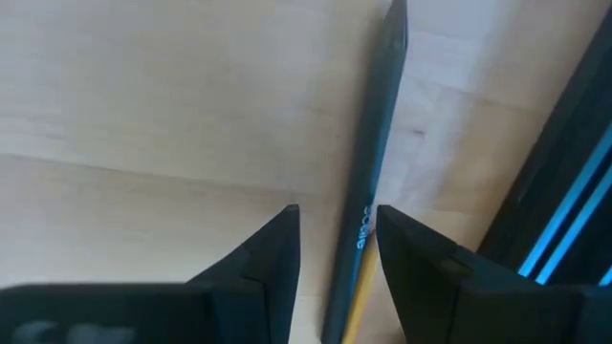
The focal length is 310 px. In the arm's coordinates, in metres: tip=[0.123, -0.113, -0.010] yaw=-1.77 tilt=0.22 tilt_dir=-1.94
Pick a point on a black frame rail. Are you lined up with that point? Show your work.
Black frame rail: pixel (565, 172)
Spot straight below the gripper: (328, 214)
Gap right in the image ≈ 0.089 m
Gap up in the image ≈ 0.014 m
Image right, in the arm's axes = (cos(yaw), sin(yaw)) = (cos(-1.77), sin(-1.77)) = (-0.198, -0.980)
Image up, in the arm's axes = (-sin(yaw), cos(yaw)) = (0.980, -0.198)
Move = gap right * image right + gap up * image up = 0.089 * (-0.198, -0.980) + 0.014 * (0.980, -0.198) = (-0.004, -0.090) m
Target = tip + move = (0.123, -0.113) + (-0.004, -0.090) = (0.119, -0.203) m
Distance to move = sqrt((-0.004)^2 + (-0.090)^2) = 0.090 m
Lined up (within 0.02 m)? 0.090 >= 0.02, so no
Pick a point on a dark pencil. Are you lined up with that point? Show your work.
Dark pencil: pixel (371, 172)
Spot straight below the gripper: (328, 214)
Gap right in the image ≈ 0.014 m
Gap up in the image ≈ 0.017 m
Image right, in the arm's axes = (cos(yaw), sin(yaw)) = (cos(-1.77), sin(-1.77)) = (-0.198, -0.980)
Image up, in the arm's axes = (-sin(yaw), cos(yaw)) = (0.980, -0.198)
Move = gap right * image right + gap up * image up = 0.014 * (-0.198, -0.980) + 0.017 * (0.980, -0.198) = (0.014, -0.017) m
Target = tip + move = (0.123, -0.113) + (0.014, -0.017) = (0.137, -0.130) m
Distance to move = sqrt(0.014^2 + (-0.017)^2) = 0.022 m
Lined up (within 0.02 m)? 0.022 >= 0.02, so no
